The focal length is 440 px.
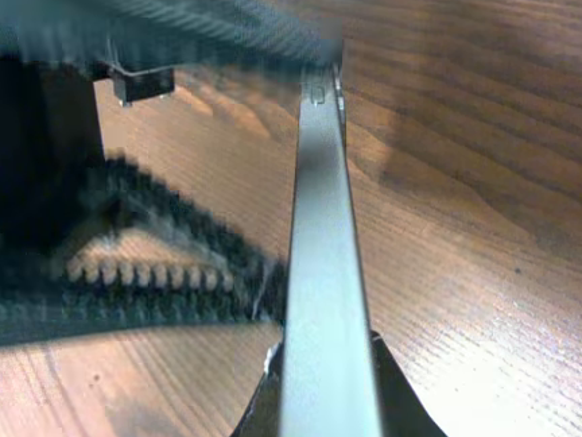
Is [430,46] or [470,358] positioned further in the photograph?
[430,46]

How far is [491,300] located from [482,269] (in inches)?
0.52

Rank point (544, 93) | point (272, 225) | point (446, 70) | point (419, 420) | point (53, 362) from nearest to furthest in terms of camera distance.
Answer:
point (419, 420)
point (544, 93)
point (446, 70)
point (272, 225)
point (53, 362)

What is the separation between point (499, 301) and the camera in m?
0.17

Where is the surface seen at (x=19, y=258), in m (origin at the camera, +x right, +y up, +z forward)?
(-0.070, -0.010, 0.116)

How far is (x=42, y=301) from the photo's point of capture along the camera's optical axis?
0.349 feet

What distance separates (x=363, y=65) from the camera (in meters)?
0.24

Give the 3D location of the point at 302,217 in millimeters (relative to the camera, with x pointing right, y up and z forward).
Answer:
(3, 0, 95)

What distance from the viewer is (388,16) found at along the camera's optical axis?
232 millimetres

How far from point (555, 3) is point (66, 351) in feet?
1.32

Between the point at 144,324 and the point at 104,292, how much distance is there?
16mm

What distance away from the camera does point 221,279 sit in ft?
0.38

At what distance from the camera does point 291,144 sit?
25.7 centimetres

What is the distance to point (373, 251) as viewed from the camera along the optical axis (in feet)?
0.70

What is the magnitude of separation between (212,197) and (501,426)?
0.21 meters

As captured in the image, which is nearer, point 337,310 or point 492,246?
point 337,310

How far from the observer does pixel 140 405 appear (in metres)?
0.30

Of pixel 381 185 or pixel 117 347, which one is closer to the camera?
pixel 381 185

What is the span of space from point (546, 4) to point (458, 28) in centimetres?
3.8

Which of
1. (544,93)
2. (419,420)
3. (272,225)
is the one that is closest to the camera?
(419,420)

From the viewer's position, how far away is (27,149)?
0.397 ft

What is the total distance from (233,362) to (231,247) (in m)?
0.15

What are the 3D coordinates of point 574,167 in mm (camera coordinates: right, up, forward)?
(112, 20, 165)
